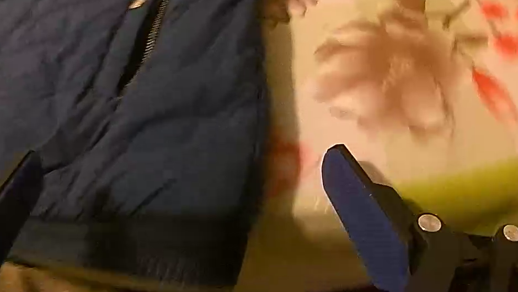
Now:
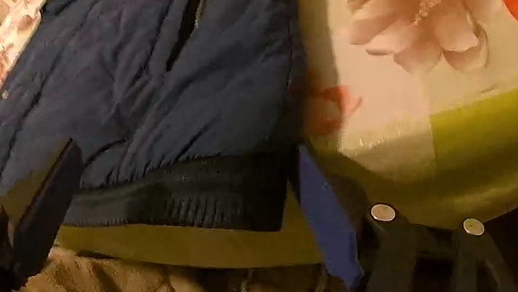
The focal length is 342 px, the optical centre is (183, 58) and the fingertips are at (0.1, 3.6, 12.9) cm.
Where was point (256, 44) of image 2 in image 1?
[225, 93]
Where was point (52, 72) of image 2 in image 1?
out of view
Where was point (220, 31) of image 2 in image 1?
[182, 65]
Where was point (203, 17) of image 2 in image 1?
[158, 40]
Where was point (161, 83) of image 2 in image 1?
[112, 110]
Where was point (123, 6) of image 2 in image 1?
[73, 8]
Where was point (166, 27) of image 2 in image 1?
[117, 44]
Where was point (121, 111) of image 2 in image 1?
[64, 132]
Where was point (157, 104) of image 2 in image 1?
[109, 135]
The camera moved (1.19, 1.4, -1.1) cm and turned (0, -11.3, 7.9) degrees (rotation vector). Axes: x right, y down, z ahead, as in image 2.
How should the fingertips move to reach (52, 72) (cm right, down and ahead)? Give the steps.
Same point in image 1: out of view, so can't triangulate
Depth: about 34.0 cm
Right of the camera: about -13.8 cm
Down from the camera: about 1.4 cm
From the fingertips = (right, down, depth) - fingertips = (-13.8, 1.4, 34.0) - (0.1, 3.6, 12.9) = (-13.9, -2.2, 21.1) cm
Between the fingers? no
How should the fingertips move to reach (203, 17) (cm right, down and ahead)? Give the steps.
Same point in image 1: (158, 40)
Lens distortion: small
With the camera's turn undone = (158, 40) rotated by (0, 11.3, -7.9) degrees = (223, 39)
Shift in y = 39 - 17 = 22 px
Pixels from centre = 39 - 58 = -19 px
Depth = (focal length * move down - pixels from centre * move ahead) / shift = (342 * 1.4 - (-19) * (-1.1)) / 22 = (478.8 - 20.9) / 22 = 457.9 / 22 = 20.8 cm
Right of the camera = (x - centre x) * depth / focal length = (203 - 183) * 20.8 / 342 = 1.2 cm
Down from the camera = (y - centre y) * depth / focal length = (17 - 58) * 20.8 / 342 = -2.5 cm
From the fingertips = (right, down, depth) - fingertips = (1.2, -2.5, 20.8) - (0.1, 3.6, 12.9) = (1.1, -6.1, 7.9) cm
Between the fingers? no
